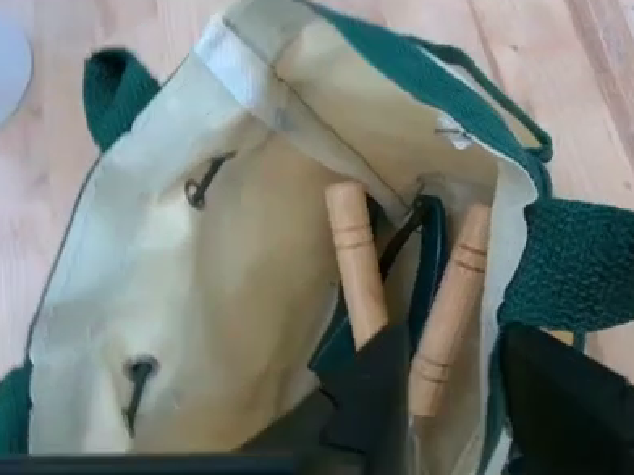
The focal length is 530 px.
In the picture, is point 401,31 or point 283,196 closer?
point 283,196

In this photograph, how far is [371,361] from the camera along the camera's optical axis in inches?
3.27

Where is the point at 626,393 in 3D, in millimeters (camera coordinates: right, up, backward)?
(42, -21, -65)

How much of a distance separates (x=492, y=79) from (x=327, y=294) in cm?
14.3

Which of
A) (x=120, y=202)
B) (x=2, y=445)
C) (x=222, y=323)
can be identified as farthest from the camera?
(x=222, y=323)

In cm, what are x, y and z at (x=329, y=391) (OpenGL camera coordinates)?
(0.2, -2.2, -7.4)

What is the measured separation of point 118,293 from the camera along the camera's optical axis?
16.7 centimetres

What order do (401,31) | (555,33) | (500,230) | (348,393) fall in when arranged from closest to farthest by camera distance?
(348,393)
(500,230)
(555,33)
(401,31)

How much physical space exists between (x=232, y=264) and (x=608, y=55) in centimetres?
21.0

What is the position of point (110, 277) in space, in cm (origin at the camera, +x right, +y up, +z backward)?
(-5.9, -1.2, -16.5)

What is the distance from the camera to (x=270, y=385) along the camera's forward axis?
216mm

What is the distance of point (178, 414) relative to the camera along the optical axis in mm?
181

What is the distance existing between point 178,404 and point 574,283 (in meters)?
0.133

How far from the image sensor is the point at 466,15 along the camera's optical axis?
0.917 feet

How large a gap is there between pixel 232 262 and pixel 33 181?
236 millimetres

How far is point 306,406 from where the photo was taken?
70 mm

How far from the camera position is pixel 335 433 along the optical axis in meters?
0.062

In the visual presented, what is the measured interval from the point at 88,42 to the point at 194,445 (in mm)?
298

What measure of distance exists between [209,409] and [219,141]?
94 millimetres

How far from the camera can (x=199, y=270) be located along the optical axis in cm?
18.1

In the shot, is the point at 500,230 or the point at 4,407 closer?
the point at 500,230

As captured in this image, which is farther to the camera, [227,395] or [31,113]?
[31,113]

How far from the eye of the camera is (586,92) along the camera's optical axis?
246mm
